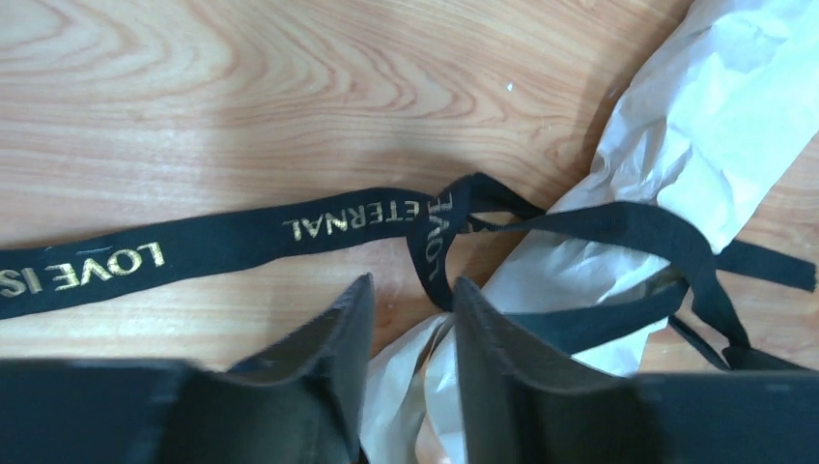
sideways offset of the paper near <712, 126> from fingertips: Right: 14 cm.
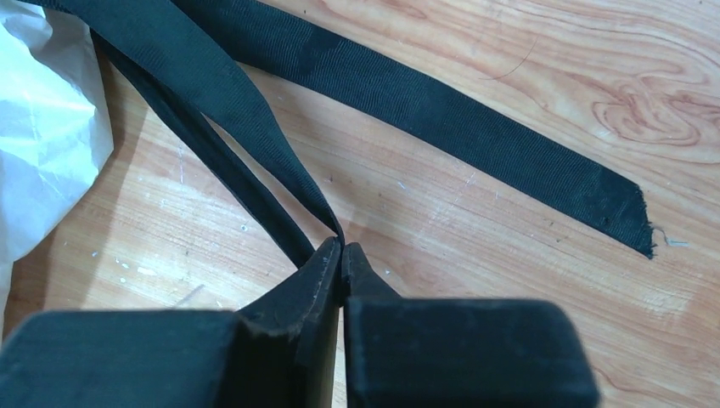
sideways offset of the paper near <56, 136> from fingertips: Left: 11 cm.
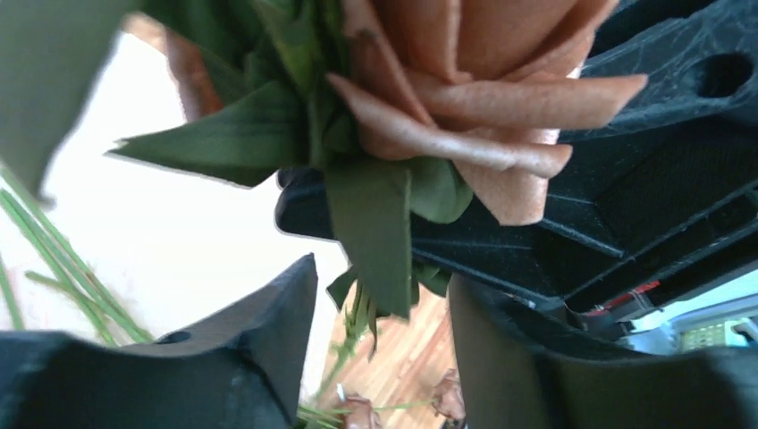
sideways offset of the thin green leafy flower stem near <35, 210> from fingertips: Left: 32 cm.
